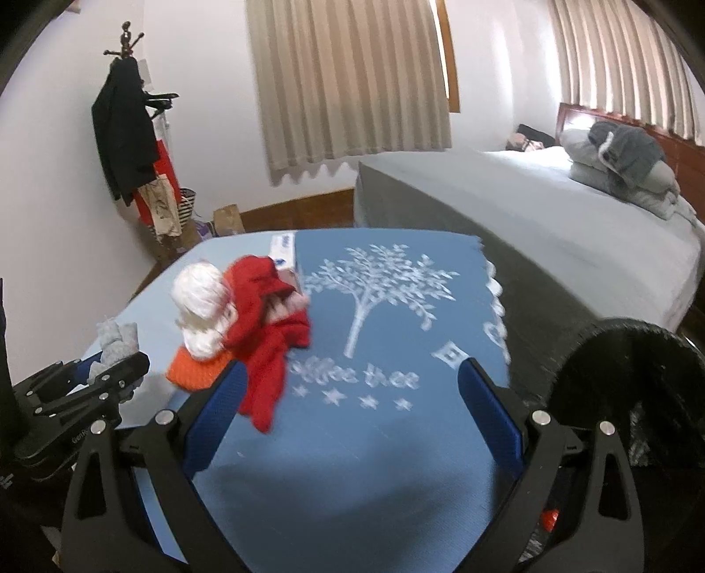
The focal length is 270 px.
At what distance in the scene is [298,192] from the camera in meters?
2.060

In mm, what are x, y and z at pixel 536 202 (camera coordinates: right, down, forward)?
(560, -269, 666)

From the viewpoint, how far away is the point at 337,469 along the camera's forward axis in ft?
0.514

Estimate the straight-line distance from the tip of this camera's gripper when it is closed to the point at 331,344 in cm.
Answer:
13.4

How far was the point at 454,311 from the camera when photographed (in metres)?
0.275

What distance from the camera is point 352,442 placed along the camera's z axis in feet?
0.572

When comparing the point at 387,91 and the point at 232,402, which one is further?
the point at 387,91

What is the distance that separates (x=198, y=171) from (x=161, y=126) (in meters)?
0.512

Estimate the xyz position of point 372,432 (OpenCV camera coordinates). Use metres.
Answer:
(0.014, 0.105, 0.180)

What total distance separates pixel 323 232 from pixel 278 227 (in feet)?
5.896

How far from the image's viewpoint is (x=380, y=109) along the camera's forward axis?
1.739 meters

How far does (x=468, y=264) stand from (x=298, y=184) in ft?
6.403

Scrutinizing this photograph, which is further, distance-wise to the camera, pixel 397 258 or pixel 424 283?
pixel 397 258

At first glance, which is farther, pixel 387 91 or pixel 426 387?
pixel 387 91

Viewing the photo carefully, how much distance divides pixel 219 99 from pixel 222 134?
0.291 meters

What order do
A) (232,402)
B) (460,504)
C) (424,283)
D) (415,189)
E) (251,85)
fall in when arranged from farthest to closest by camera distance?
(251,85) → (415,189) → (424,283) → (460,504) → (232,402)

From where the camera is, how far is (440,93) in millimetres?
1727

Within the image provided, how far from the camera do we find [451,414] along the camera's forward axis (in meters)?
0.181

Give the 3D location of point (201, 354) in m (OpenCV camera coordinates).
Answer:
(-0.132, 0.055, 0.203)

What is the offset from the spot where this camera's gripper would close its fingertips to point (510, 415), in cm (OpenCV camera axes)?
(4.8, 0.3, -6.2)

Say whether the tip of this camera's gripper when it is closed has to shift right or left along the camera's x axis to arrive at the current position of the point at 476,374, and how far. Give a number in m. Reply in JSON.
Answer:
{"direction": "right", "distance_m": 0.046}

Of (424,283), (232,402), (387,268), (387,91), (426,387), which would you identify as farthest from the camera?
(387,91)

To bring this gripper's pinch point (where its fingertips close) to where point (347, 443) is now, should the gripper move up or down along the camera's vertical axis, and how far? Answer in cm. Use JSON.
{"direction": "down", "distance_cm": 7.5}

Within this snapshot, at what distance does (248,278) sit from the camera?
8.28 inches

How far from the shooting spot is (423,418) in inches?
7.21

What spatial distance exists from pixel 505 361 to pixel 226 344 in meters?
0.249

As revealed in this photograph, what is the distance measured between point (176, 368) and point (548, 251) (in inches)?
25.63
